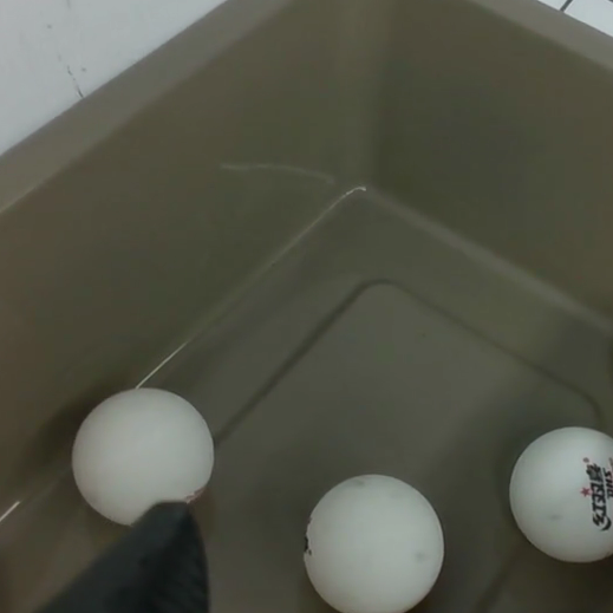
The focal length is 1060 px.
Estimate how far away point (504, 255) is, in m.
0.403
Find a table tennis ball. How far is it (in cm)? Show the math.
Pixel: (376, 552)
Edge pixels: (305, 547), (443, 547)
Size in pixels = 443 − 305 = 138 px
True size ≈ 3.9 cm
Distance from the camera = focal length × true size ÷ size in pixels = 1060 × 3.9 ÷ 138 = 30.0 cm
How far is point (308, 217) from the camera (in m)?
0.405
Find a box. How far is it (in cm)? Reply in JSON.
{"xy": [360, 227], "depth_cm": 40.9}
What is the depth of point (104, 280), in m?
0.318
